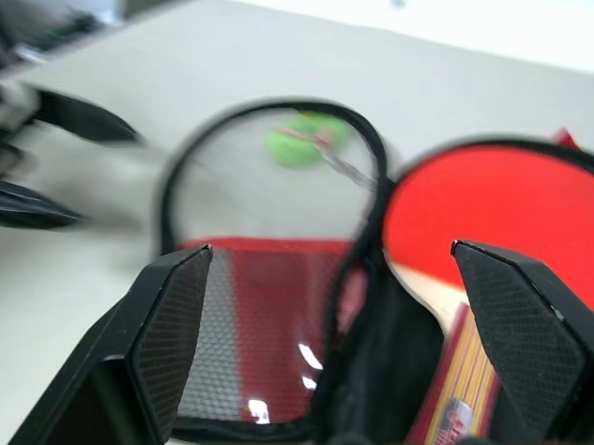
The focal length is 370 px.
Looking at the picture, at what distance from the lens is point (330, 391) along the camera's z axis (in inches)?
7.42

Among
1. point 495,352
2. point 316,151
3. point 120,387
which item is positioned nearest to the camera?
point 120,387

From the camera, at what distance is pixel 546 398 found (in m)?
0.07

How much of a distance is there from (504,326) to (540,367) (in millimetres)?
13

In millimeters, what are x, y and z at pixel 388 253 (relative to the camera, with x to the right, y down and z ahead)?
(56, 19, 227)

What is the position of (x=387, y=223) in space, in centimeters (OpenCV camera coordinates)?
(5.8, 0.1, 24.1)

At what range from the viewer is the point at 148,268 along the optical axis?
0.261ft

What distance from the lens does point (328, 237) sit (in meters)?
0.25

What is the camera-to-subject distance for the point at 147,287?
73 millimetres

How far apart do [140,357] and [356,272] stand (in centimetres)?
17.3

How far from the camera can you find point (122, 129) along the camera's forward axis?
0.813ft

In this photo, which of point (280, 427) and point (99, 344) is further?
point (280, 427)

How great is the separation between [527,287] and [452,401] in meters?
0.13

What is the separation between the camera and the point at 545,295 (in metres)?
0.07

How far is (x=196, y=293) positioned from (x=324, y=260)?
0.15 m

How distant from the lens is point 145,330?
0.208ft

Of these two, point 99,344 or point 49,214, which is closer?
point 99,344

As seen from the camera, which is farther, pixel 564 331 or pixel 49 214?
pixel 49 214

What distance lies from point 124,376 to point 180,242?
0.20 metres

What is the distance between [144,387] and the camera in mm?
63

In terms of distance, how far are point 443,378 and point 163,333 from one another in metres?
0.16

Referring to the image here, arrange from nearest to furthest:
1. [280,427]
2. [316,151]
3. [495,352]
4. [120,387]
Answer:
[120,387] → [495,352] → [280,427] → [316,151]

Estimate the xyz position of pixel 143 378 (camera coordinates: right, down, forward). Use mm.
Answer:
(-26, 27, 62)
